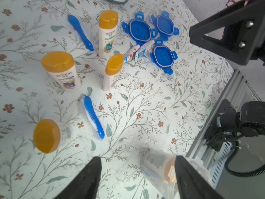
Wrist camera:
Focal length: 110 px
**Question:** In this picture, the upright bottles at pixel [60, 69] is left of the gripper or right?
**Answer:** left

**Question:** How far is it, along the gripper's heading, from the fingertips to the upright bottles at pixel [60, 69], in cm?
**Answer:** approximately 11.3 cm

